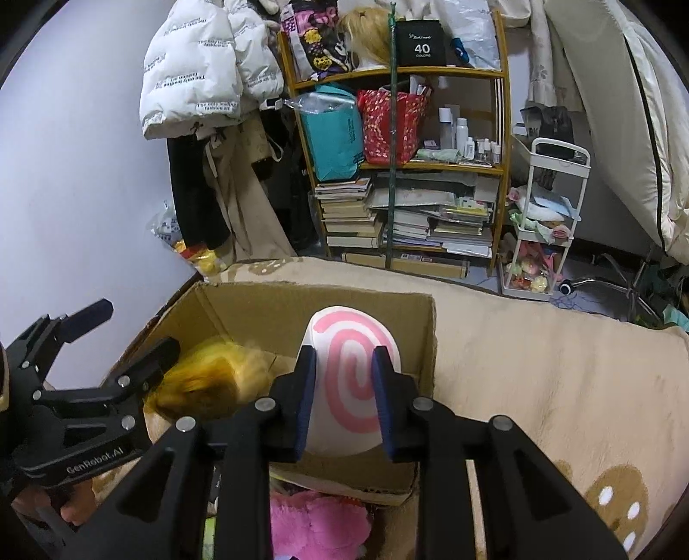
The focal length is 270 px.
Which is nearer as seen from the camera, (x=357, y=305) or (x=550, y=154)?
(x=357, y=305)

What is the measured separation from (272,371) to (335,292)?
0.441 feet

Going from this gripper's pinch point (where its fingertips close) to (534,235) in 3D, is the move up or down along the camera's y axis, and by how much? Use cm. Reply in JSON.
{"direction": "up", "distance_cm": 18.4}

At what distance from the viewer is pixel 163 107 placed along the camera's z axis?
1.374 ft

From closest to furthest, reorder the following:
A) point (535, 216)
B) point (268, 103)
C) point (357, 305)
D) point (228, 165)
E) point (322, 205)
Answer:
point (357, 305) → point (535, 216) → point (268, 103) → point (228, 165) → point (322, 205)

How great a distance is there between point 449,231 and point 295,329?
82.2 centimetres

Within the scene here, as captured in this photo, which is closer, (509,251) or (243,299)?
(243,299)

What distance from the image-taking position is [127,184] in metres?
0.726

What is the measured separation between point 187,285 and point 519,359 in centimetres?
129.8

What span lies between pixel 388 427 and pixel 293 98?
902 mm

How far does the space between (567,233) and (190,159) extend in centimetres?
119.5

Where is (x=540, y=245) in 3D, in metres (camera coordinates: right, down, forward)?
(0.833, -0.173, 0.890)

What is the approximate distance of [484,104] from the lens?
2.372 ft

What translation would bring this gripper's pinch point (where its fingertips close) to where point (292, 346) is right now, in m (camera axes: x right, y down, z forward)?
(-0.057, 0.029, 0.155)

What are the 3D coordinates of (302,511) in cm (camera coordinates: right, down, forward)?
(-2.8, 15.5, 13.2)

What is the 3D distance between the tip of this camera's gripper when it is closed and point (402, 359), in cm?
14.0

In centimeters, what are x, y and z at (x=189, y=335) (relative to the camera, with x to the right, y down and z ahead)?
(-16.8, 5.4, 25.2)

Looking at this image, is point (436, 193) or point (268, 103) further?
point (436, 193)

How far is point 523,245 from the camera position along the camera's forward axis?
853 mm

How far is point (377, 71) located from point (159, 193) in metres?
0.944

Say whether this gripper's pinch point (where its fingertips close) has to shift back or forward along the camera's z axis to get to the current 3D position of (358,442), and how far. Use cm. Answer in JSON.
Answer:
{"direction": "back", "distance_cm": 2.2}

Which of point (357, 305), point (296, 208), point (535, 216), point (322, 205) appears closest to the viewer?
point (357, 305)

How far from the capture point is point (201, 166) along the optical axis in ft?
2.463

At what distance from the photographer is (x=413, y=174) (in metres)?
0.838

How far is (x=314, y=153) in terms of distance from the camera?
31.36 inches

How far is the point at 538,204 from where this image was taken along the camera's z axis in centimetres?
60.3

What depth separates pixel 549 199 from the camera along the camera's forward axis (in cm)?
62.2
